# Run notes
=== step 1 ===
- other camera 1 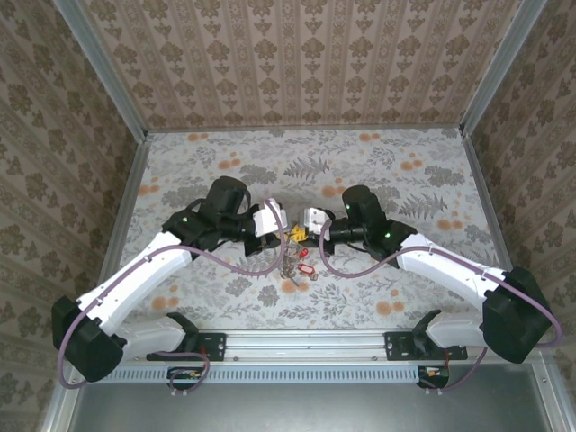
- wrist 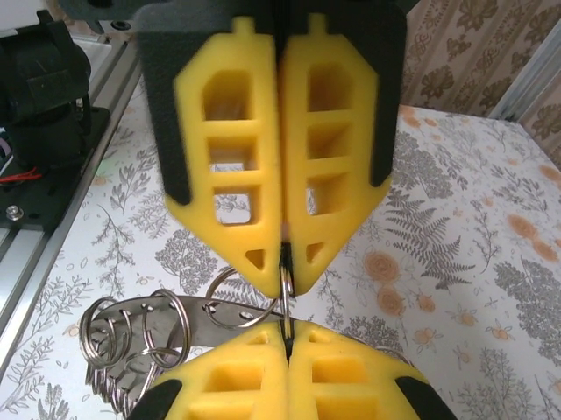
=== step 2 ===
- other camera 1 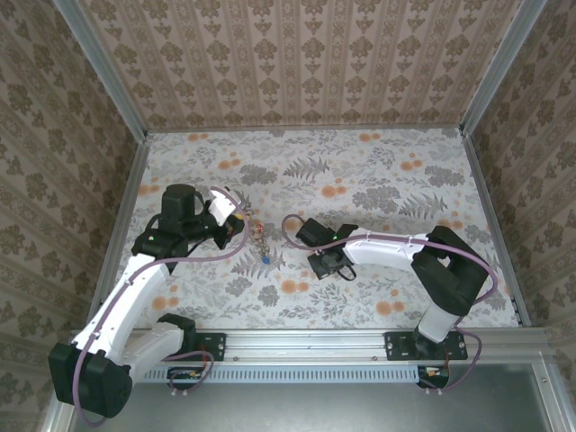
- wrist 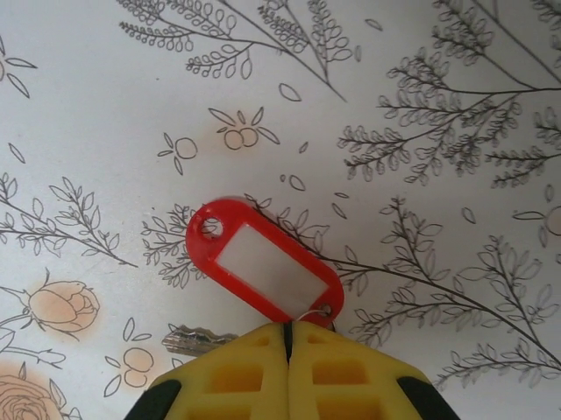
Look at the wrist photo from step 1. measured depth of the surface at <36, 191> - 34 cm
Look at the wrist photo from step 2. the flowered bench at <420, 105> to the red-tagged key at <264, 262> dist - 6 cm
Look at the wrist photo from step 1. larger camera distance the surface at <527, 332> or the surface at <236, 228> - The surface at <527, 332>
